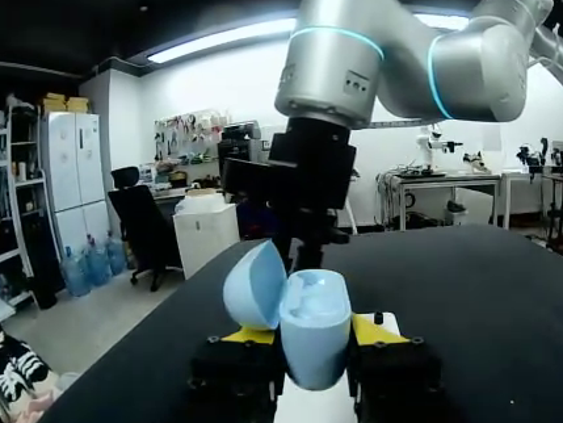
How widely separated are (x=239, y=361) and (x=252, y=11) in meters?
3.29

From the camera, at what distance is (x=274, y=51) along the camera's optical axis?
2.95 metres

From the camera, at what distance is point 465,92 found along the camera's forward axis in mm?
206

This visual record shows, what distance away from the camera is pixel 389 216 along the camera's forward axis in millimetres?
2575

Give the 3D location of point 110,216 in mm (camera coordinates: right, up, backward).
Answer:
(-2154, -56, -3003)

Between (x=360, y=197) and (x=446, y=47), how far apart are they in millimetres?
2837

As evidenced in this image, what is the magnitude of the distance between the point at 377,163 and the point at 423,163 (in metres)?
0.54

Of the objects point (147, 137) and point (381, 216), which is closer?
point (381, 216)

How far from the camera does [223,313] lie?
0.35m

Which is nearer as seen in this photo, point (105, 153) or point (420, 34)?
point (420, 34)

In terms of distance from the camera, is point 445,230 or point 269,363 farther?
point 445,230

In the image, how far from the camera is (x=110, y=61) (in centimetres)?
273.8

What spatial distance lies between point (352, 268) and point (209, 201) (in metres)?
1.89

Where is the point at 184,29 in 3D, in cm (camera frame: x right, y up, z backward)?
(-124.0, 213.8, -264.8)

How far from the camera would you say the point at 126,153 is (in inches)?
126.73

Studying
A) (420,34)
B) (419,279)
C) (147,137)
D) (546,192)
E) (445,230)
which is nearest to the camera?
(420,34)

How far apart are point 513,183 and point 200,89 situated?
13.648ft

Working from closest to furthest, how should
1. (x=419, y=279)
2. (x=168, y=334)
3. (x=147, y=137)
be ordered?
1. (x=168, y=334)
2. (x=419, y=279)
3. (x=147, y=137)

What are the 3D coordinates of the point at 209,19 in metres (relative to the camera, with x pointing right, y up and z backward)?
(-0.917, 2.197, -2.569)

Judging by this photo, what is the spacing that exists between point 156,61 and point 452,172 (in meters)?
3.55

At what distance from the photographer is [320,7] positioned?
20.6cm

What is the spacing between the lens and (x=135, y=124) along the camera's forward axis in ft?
11.11

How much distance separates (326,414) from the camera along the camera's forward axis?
0.16 m
